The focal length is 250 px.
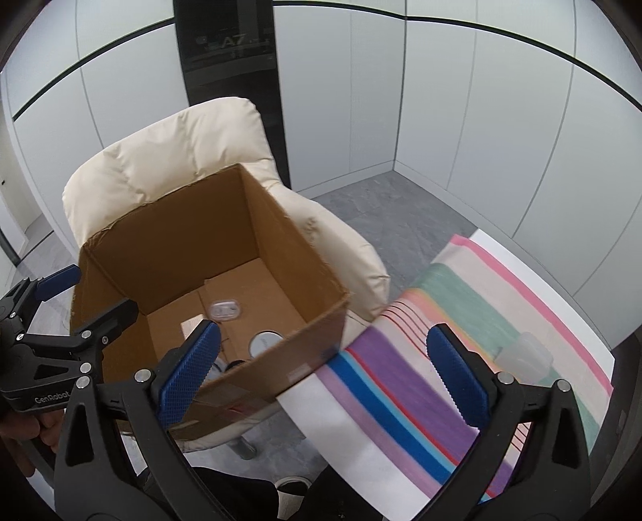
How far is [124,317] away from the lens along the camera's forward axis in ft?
0.384

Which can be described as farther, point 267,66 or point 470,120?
point 470,120

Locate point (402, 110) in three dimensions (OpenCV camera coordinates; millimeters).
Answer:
(474, -850, 1243)

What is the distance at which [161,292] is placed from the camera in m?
0.394

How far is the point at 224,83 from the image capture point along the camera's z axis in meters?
0.719

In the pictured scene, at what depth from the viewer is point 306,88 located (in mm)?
909

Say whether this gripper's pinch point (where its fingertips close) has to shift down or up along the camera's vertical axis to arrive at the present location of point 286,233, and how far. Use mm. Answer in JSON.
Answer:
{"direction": "up", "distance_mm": 59}

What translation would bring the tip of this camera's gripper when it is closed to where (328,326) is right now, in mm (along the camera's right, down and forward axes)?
(4, 29, 84)

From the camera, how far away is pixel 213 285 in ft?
1.459

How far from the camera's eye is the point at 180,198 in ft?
1.048

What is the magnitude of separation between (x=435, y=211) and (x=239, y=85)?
3.773 ft

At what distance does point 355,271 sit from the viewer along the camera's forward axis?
0.378 metres

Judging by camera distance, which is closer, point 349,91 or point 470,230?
point 349,91

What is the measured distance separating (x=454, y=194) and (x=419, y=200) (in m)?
0.216

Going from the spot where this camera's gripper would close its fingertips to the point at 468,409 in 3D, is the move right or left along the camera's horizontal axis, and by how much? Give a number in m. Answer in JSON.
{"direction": "right", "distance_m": 0.050}

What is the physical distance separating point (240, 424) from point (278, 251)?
28.7cm

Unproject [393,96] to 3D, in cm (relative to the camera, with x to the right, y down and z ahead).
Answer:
(40.4, -88.6, 116.1)

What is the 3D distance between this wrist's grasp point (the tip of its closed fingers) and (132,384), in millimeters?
99

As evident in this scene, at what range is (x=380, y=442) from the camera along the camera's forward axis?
0.241 meters

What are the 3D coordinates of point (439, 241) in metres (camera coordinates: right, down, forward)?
(0.568, -0.056, 1.109)

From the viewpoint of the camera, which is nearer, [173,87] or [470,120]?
[173,87]

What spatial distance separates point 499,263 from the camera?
0.424 meters

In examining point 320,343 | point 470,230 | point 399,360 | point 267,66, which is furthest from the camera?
point 470,230

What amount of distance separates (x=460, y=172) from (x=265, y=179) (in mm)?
1076

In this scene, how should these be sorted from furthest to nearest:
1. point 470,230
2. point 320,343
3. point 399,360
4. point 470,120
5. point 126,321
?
point 470,230, point 470,120, point 399,360, point 320,343, point 126,321

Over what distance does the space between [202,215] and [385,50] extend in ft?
4.083
